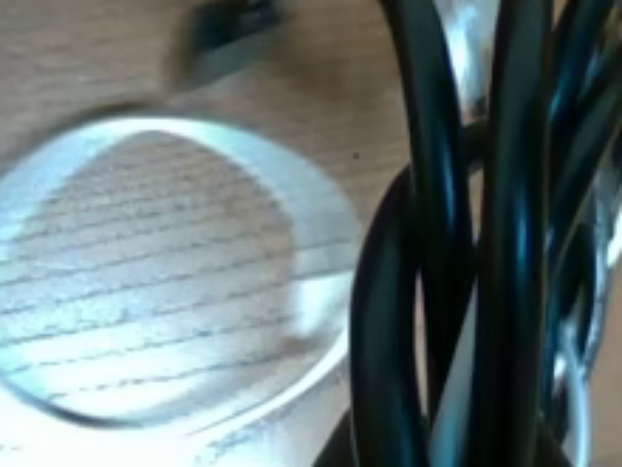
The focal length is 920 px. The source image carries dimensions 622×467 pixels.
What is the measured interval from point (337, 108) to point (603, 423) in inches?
5.88

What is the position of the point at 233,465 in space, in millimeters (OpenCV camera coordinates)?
(-21, 65, 274)

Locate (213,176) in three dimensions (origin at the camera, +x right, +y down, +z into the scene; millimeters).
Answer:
(-25, -15, 251)

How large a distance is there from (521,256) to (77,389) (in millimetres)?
199

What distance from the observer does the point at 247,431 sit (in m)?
0.273

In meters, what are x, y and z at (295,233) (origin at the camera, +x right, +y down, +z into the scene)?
(-0.003, 0.000, 0.262)

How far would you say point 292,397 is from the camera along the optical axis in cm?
27.5

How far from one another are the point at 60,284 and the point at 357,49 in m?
0.099

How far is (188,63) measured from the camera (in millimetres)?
241

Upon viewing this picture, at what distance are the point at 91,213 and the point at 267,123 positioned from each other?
5.0cm

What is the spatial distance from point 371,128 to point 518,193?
0.616 ft

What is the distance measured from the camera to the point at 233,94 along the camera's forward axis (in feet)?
0.808

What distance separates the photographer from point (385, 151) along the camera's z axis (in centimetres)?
26.4

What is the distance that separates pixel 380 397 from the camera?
0.244 feet

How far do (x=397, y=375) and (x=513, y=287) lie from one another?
0.012m

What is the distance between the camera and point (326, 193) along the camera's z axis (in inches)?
10.32

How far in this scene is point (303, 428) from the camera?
10.97 inches

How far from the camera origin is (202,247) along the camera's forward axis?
0.255m
